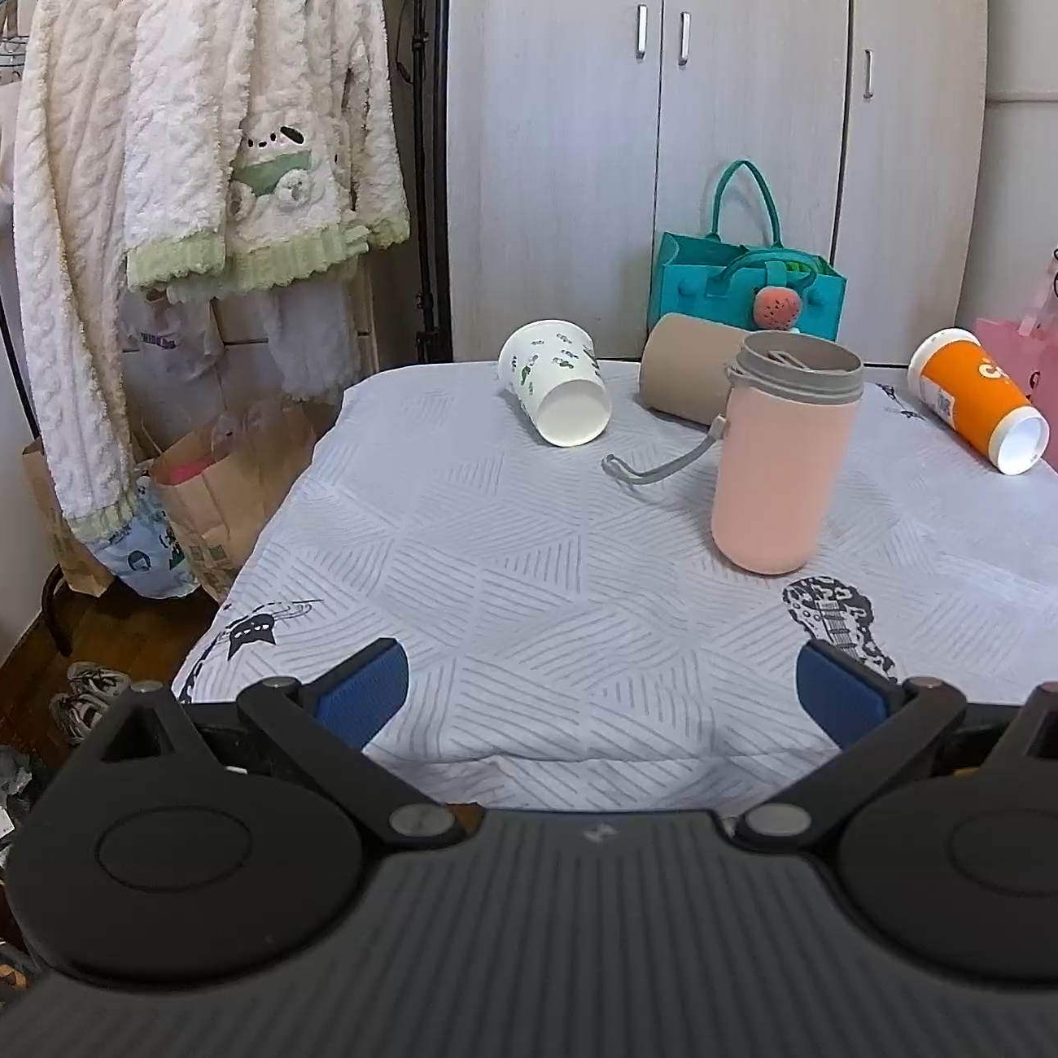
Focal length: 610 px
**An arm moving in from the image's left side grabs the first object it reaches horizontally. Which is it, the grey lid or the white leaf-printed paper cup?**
the white leaf-printed paper cup

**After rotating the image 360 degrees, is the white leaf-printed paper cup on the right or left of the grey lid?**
left

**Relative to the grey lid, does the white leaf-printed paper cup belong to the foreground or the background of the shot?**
the background

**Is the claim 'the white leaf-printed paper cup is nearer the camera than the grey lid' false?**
yes

